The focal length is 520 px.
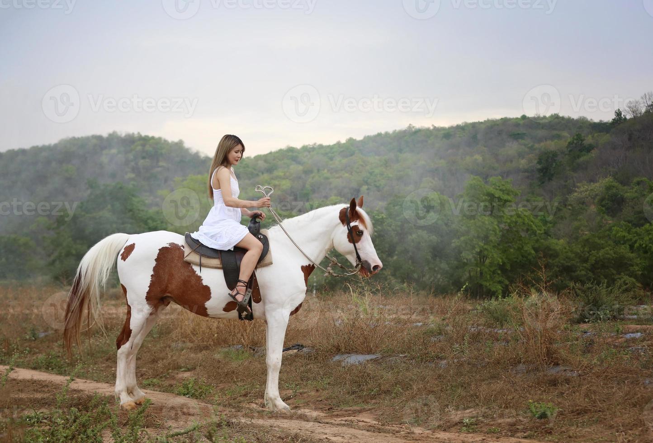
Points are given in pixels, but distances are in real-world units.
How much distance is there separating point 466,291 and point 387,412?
9855 mm

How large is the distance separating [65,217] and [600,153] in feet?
80.3

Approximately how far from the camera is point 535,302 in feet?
22.7

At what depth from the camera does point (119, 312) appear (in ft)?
43.9

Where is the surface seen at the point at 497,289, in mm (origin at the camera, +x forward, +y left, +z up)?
(13883, -4537, -1816)

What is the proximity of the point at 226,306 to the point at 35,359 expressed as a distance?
5.11 m

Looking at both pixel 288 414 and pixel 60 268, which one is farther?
pixel 60 268

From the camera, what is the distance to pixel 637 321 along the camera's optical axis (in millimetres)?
7785

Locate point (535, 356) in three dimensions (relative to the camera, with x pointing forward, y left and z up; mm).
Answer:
(5766, -2302, -1491)

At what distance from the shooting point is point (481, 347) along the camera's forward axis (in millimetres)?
6652

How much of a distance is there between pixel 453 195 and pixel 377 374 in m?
20.3

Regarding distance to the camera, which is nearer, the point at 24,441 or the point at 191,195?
the point at 24,441

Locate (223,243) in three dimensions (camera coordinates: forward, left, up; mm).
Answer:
(5566, 1093, -238)

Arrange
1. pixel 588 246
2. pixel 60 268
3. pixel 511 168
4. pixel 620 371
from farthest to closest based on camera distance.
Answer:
pixel 511 168
pixel 60 268
pixel 588 246
pixel 620 371

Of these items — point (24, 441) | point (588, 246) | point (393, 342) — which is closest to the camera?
point (24, 441)

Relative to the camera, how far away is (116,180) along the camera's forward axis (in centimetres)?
4394

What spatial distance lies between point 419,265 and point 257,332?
820cm

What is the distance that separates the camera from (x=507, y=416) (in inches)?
183

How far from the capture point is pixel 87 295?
594 centimetres

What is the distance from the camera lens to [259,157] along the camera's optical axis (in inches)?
1724

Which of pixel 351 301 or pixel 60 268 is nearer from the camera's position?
pixel 351 301

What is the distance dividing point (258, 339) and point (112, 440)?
4.17 metres

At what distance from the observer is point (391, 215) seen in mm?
17375
